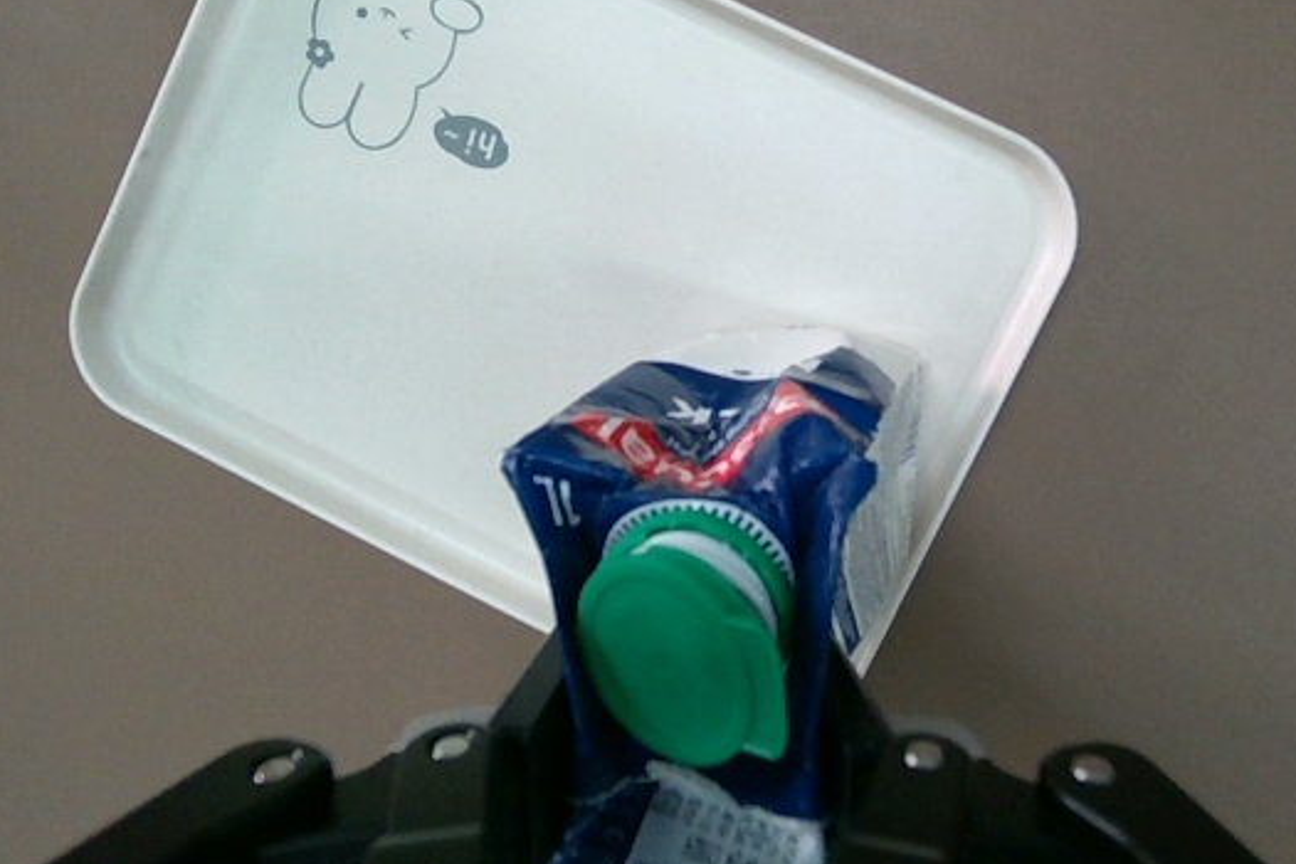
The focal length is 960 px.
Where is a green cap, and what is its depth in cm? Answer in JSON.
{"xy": [687, 606], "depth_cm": 11.2}
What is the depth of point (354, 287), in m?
0.336
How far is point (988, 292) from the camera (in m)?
0.320
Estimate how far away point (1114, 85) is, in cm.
31.8
